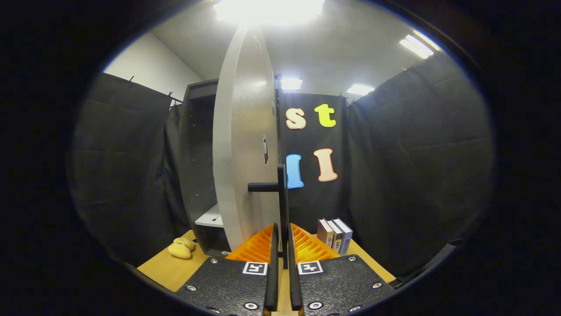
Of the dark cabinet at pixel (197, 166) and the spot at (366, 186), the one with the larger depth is the spot at (366, 186).
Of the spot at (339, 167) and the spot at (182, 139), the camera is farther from the spot at (339, 167).
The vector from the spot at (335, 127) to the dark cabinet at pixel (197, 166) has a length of 47.5 in.
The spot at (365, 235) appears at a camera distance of 34.0 in.
